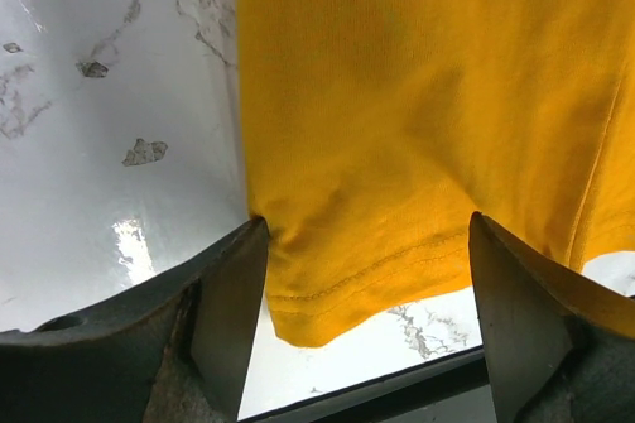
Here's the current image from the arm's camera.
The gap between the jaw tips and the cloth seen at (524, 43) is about three inches.
